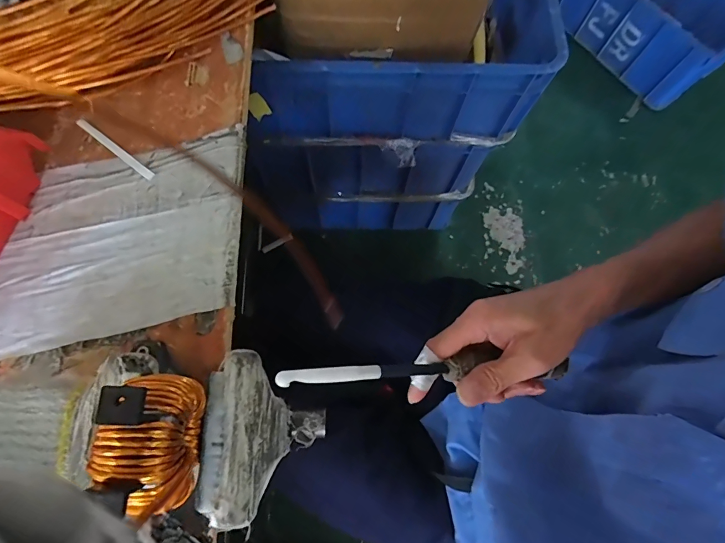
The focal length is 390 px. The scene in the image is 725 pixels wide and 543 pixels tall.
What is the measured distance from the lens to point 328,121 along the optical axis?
2.504ft

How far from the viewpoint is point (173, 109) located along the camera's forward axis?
475mm

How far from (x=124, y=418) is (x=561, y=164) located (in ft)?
5.705

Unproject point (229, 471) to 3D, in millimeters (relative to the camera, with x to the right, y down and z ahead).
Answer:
(-84, 126, 249)

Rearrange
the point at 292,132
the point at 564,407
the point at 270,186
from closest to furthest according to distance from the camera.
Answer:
the point at 564,407 < the point at 292,132 < the point at 270,186

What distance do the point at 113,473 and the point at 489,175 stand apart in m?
1.478

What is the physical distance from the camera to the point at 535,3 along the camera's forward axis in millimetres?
813

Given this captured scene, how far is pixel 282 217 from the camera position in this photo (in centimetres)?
120.1

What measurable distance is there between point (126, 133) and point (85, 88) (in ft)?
0.280

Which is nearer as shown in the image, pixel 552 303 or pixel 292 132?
pixel 552 303

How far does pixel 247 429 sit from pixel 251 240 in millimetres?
1085

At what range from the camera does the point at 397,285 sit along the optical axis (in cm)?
143.1

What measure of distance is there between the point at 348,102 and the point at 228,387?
23.58 inches

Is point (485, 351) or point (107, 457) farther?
point (485, 351)

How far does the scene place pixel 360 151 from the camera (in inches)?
33.72

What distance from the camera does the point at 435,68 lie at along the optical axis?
62.7 centimetres

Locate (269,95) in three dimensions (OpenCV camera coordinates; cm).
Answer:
(-16.3, -30.8, 69.0)

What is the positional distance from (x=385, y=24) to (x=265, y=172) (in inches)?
17.15

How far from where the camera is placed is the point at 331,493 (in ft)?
1.479

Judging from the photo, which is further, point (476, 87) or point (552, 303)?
point (476, 87)

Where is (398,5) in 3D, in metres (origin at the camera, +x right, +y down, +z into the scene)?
(0.053, -0.396, 0.587)

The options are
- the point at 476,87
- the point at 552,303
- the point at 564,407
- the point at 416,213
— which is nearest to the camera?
the point at 552,303

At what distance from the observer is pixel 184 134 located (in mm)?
463
